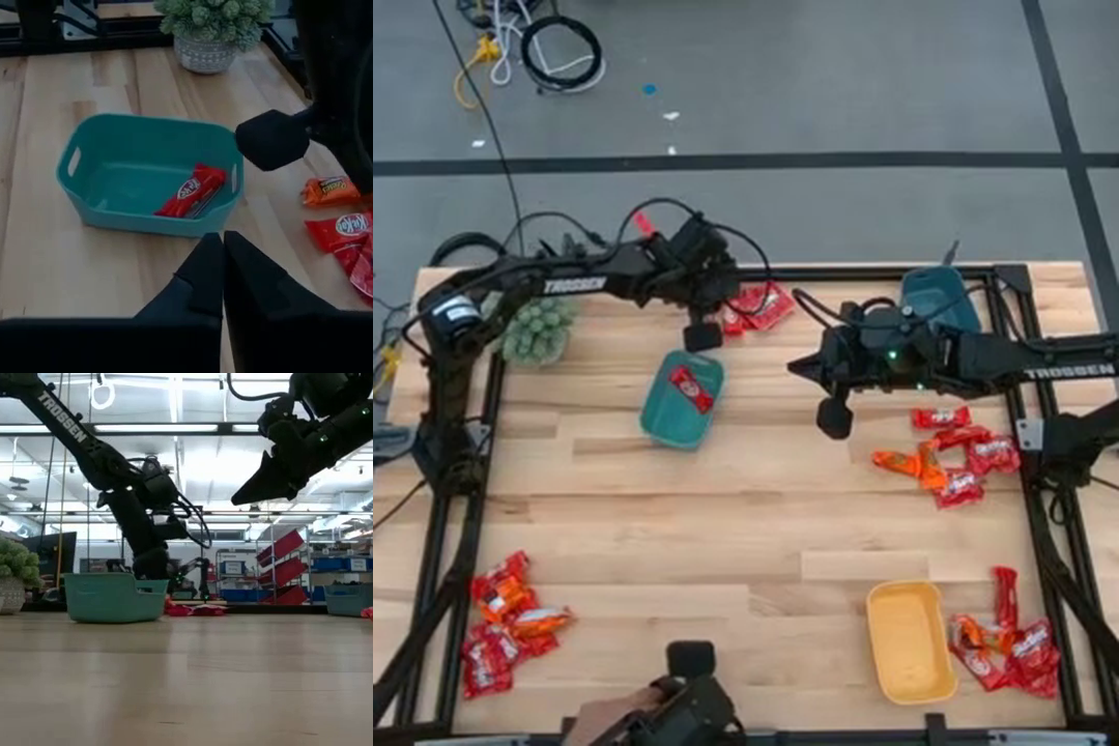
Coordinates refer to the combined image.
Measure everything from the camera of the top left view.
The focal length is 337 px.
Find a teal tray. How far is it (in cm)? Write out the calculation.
Pixel: (106, 156)
Edge pixels: (144, 231), (157, 118)
Span in the image = √((157 − 144)² + (231 − 118)²) = 114 px
Physical span ≈ 11.0 cm
Depth = focal length × physical span ÷ span in the image = 337 × 11.0 ÷ 114 = 32.5 cm
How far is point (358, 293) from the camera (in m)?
0.281
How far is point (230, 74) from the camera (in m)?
0.500
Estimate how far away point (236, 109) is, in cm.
44.4
